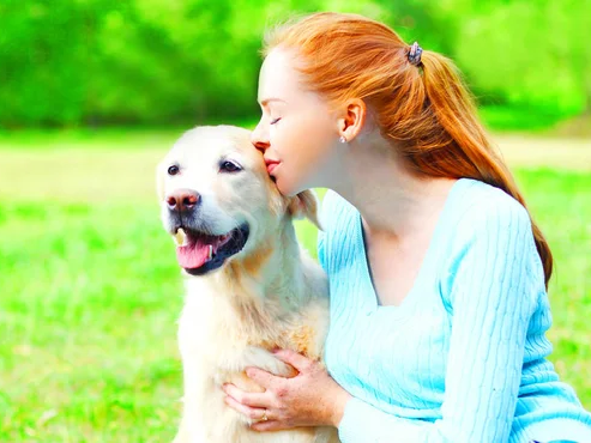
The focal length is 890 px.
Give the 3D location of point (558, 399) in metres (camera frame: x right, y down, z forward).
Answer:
(0.70, 0.48, 2.39)

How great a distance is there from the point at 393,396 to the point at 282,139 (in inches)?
31.2

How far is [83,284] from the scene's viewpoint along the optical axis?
21.0ft

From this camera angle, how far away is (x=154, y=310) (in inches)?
231

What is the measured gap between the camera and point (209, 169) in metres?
2.62

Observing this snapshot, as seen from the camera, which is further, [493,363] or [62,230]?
[62,230]

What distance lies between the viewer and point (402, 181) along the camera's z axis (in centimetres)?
258

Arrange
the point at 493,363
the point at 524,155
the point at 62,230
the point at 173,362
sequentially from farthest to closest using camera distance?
the point at 524,155
the point at 62,230
the point at 173,362
the point at 493,363

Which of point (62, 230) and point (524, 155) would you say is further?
point (524, 155)

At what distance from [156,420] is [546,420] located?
212 centimetres

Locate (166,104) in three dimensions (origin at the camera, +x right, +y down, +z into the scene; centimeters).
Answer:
(-375, -338, 2569)

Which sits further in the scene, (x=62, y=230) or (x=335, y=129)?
(x=62, y=230)

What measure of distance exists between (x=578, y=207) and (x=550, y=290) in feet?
11.4

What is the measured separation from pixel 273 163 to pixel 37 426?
2.07 m

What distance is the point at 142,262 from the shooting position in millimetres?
7028

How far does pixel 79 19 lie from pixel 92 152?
8166 millimetres

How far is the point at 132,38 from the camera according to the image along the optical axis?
993 inches

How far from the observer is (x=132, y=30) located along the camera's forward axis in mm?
25146

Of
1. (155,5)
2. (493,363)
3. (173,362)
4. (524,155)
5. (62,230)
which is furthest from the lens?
(155,5)

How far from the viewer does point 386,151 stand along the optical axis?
2558mm

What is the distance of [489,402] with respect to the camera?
7.24 ft

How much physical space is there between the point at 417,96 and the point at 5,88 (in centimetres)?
2468

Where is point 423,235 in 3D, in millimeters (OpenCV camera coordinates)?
(371, 40, 2575)
